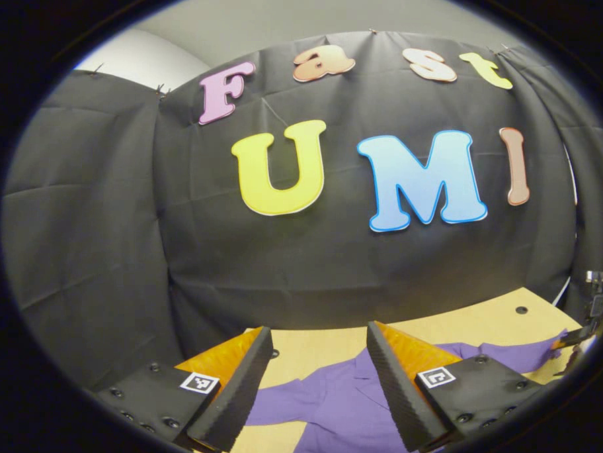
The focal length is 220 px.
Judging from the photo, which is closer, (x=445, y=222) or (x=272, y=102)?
(x=445, y=222)

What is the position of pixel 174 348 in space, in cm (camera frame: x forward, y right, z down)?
(78.0, -68.2, 70.9)

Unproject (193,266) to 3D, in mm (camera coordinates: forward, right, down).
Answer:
(828, -477, 195)

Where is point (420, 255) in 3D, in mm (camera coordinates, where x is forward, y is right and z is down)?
(579, 369, 101)

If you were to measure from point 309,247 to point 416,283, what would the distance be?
385mm

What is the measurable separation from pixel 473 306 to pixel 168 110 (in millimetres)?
1744

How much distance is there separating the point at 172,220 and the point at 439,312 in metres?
1.176

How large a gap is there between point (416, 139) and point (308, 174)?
1.280 ft

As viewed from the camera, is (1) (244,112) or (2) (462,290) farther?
(1) (244,112)

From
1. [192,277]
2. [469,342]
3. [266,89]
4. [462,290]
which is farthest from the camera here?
[192,277]

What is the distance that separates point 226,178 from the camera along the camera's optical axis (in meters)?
0.761

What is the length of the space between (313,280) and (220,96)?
97.1cm

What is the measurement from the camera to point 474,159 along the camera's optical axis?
1.630ft

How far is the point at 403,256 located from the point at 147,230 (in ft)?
3.610

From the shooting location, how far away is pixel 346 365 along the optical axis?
450mm

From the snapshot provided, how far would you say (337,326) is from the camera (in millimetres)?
677

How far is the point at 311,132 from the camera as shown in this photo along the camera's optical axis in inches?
26.06

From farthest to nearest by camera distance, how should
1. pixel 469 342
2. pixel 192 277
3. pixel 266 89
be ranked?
pixel 192 277 → pixel 266 89 → pixel 469 342

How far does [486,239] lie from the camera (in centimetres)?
51.4

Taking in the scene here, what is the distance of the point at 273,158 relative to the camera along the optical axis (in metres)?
0.710

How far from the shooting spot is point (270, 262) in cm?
72.8

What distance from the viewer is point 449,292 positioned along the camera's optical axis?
0.565 meters

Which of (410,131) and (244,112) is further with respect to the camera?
(244,112)
